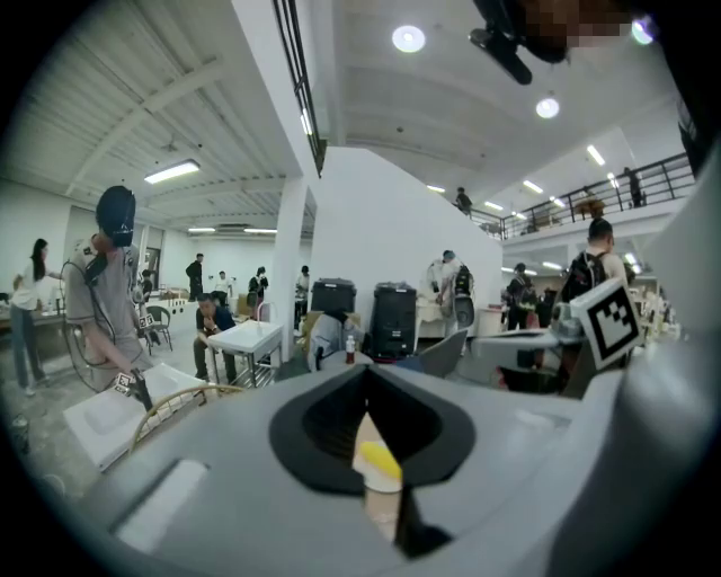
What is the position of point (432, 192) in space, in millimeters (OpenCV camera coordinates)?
(1368, -1716, 2948)

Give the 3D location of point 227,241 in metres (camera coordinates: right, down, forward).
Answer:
(-4.108, -1.168, 4.297)

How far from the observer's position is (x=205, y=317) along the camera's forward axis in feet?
4.47

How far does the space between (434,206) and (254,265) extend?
15.984ft

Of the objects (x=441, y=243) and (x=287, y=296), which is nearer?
(x=287, y=296)

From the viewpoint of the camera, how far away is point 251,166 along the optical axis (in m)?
1.87

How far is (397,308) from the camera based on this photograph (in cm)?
214.2

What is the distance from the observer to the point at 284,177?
2246mm

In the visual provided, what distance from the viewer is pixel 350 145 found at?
539.7 centimetres

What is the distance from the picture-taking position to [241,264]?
4.38 metres

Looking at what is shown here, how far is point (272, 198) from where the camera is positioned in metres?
2.94

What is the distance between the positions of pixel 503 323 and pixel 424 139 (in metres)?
6.07

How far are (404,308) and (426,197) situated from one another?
2195 millimetres

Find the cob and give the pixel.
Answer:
(380, 461)

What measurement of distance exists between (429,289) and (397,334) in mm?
1241

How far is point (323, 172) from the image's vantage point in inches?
108.78

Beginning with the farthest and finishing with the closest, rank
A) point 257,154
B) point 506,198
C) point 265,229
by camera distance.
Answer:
point 506,198 → point 265,229 → point 257,154

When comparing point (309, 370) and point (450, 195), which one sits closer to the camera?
point (309, 370)
